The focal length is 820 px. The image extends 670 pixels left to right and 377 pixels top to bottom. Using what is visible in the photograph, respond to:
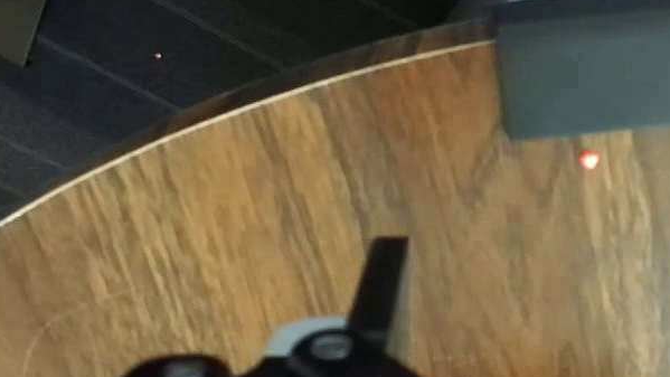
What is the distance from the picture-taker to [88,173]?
214mm

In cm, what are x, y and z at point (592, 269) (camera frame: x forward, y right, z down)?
(20.6, 6.7, 2.1)

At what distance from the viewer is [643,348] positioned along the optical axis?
21.4 centimetres

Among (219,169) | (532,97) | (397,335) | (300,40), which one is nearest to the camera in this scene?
(397,335)

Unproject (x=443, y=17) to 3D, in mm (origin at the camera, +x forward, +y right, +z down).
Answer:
(1214, 162, -256)

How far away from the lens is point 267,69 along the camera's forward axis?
129.0 centimetres

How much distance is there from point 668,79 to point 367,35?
3.562 ft

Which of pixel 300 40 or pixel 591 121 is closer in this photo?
pixel 591 121

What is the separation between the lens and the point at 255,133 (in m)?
0.203

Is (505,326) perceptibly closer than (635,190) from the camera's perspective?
No

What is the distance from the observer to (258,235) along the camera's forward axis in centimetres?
21.4

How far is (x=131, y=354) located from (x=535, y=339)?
109 millimetres

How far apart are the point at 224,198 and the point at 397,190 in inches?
1.69

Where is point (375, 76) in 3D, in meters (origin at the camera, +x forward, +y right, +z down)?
(0.193, 0.010, -0.026)

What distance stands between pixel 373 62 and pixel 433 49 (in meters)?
0.015

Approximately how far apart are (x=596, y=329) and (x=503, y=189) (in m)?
0.049

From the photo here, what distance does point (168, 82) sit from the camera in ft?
4.328

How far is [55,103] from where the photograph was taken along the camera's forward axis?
1356 millimetres

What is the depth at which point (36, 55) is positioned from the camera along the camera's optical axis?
4.348 feet

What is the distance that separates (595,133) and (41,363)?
160 millimetres

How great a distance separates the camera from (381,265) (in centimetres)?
14.4

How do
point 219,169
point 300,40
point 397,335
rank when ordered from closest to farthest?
point 397,335 → point 219,169 → point 300,40
